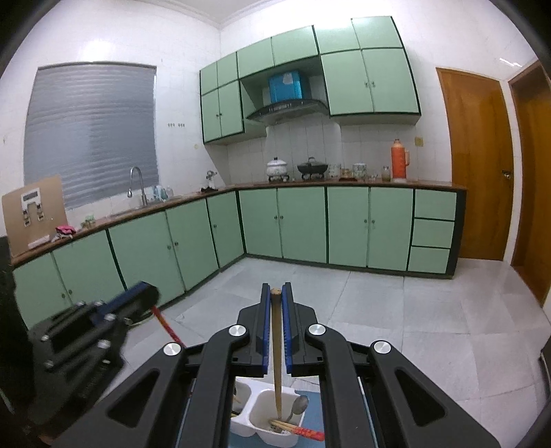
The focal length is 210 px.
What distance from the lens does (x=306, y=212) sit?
6.057ft

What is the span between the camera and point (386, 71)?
114.6 centimetres

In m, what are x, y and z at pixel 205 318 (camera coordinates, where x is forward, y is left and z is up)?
(1.344, 0.499, -0.592)

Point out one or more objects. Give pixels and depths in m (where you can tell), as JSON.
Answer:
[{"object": "metal spoon", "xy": [299, 406], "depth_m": 0.219}, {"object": "wooden chopstick", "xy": [276, 355]}]

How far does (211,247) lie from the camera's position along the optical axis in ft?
6.185

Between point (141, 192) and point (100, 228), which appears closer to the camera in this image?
point (100, 228)

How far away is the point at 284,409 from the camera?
0.237m

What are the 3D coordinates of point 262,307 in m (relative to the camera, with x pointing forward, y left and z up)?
(0.098, 0.007, -0.035)

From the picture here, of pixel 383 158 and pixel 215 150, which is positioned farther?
pixel 215 150

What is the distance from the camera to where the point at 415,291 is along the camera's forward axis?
1.335 metres

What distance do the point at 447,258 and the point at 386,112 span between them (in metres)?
1.289

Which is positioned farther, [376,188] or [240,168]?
[240,168]

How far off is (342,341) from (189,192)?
95.25 inches

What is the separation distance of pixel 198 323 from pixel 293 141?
203.6 centimetres

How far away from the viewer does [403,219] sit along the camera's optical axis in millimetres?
1436

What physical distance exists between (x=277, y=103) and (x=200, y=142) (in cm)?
109.1

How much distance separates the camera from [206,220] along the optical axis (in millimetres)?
1808

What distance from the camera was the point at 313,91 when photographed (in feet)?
6.275
